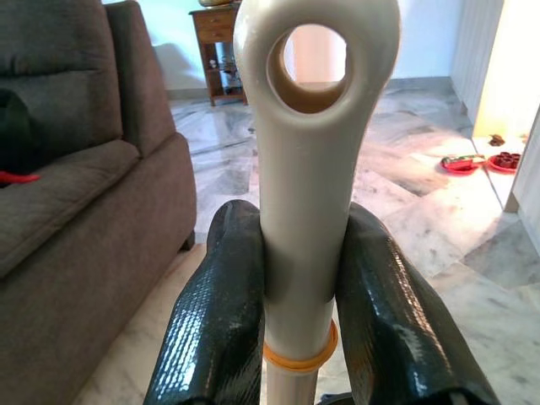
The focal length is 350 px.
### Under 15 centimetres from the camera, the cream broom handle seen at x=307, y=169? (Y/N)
Y

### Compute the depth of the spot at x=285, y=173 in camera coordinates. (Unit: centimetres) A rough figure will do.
7 centimetres

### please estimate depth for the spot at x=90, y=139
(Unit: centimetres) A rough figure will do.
86 centimetres

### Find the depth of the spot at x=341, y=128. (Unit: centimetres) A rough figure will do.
6 centimetres

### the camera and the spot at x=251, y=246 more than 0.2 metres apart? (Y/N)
N

